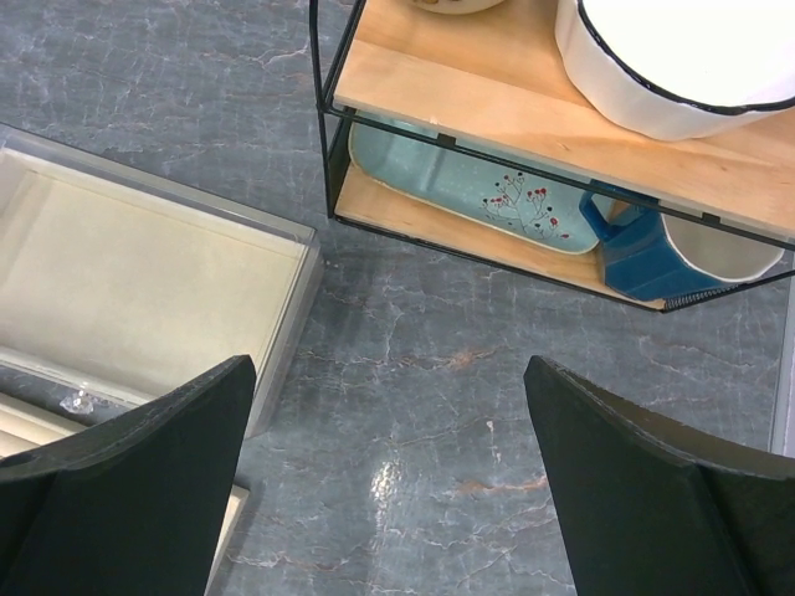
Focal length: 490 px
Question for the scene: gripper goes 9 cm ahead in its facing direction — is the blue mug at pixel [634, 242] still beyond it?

yes

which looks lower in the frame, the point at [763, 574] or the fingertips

the point at [763, 574]

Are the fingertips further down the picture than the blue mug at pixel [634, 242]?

yes

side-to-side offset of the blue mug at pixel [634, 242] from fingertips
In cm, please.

right 16.6 cm

